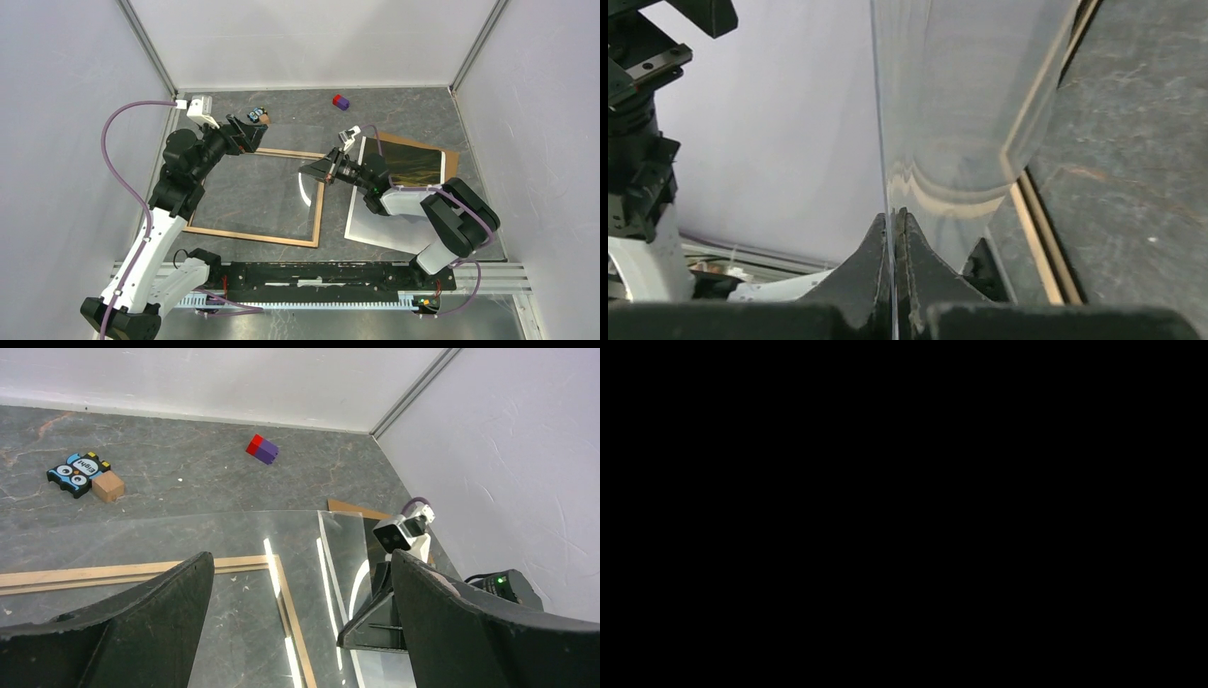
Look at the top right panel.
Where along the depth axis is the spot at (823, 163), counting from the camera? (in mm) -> Depth: 768 mm.
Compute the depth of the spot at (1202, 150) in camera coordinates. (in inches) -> The camera is 11.3 in from the spot at (1202, 150).
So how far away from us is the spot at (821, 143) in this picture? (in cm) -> Estimated at 75.1 cm.
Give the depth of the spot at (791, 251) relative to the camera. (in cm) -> 85.1 cm, roughly.
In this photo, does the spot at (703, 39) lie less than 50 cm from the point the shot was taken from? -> no
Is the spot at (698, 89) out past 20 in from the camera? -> yes
